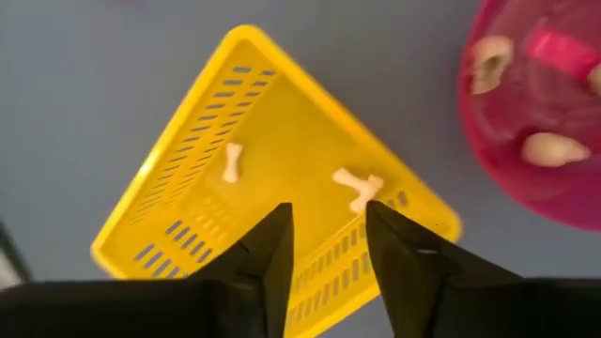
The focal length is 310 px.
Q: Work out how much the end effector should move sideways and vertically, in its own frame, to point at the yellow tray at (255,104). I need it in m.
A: Left: 0.036 meters, up: 0.029 meters.
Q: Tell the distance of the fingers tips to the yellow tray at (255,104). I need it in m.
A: Around 0.089 meters.
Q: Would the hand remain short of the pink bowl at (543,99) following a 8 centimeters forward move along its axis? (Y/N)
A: N.
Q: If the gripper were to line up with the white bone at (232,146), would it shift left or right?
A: Left.
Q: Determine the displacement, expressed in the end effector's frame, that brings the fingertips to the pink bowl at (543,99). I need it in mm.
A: Right: 98 millimeters, up: 36 millimeters, forward: 44 millimeters.
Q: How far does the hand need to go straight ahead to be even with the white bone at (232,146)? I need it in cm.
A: Around 7.7 centimeters.
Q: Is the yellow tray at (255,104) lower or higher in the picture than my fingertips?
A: Higher.
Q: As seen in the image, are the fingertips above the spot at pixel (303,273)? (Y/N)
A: Y.
